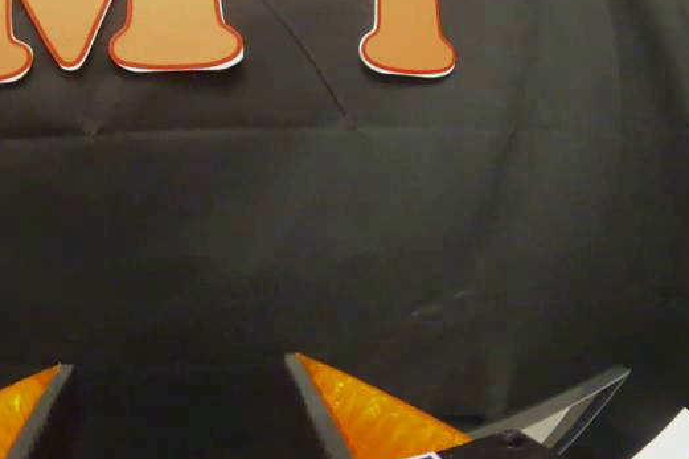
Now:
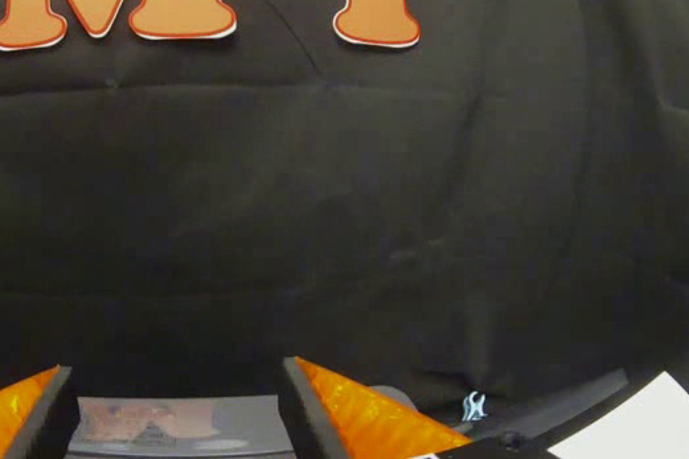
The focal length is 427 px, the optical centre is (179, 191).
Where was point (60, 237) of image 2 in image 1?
[37, 306]
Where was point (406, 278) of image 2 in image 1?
[429, 333]
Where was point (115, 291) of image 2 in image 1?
[104, 363]
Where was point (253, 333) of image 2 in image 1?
[260, 401]
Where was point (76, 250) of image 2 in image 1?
[56, 321]
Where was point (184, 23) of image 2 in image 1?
[179, 51]
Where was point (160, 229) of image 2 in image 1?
[153, 298]
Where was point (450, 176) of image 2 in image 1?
[482, 222]
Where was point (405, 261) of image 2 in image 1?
[429, 316]
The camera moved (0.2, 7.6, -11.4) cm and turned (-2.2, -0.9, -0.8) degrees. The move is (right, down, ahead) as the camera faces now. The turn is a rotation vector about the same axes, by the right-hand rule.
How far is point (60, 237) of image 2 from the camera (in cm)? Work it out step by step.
In image 1: (37, 306)
Lens distortion: too large to triangulate
Estimated depth ≈ 68.7 cm
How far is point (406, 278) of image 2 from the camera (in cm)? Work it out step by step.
In image 1: (429, 333)
Lens distortion: too large to triangulate
Estimated depth ≈ 74.2 cm
